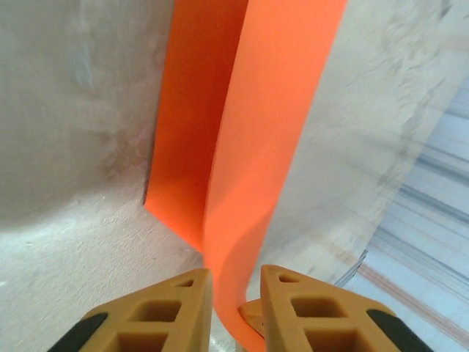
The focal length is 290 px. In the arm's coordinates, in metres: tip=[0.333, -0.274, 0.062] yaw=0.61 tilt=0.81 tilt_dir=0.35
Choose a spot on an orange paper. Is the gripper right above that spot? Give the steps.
Orange paper: at (201, 190)
Where the gripper would land: (186, 236)
Error right in the image: about 0.009 m
Error up in the image: about 0.017 m
Image right, in the arm's axes = (cos(yaw), sin(yaw)) = (cos(0.61), sin(0.61)) = (0.820, 0.573)
Image up, in the arm's axes = (-sin(yaw), cos(yaw)) = (-0.573, 0.820)
Move = error right * image right + error up * image up = 0.009 * (0.820, 0.573) + 0.017 * (-0.573, 0.820) = (-0.002, 0.019) m
New position = tip + move = (0.333, -0.274) + (-0.002, 0.019) = (0.331, -0.255) m
Length of the move = sqrt((-0.002)^2 + 0.019^2) = 0.019 m
Lined up (within 0.02 m)? 0.019 < 0.02, so yes
